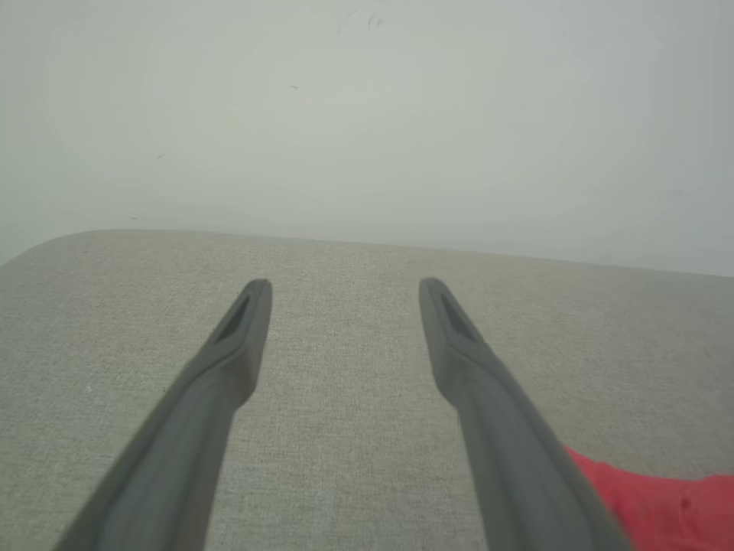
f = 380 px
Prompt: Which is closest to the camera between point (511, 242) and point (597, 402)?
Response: point (597, 402)

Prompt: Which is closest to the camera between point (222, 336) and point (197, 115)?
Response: point (222, 336)

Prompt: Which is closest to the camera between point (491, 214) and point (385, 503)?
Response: point (385, 503)

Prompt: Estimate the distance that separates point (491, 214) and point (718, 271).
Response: 0.475 metres

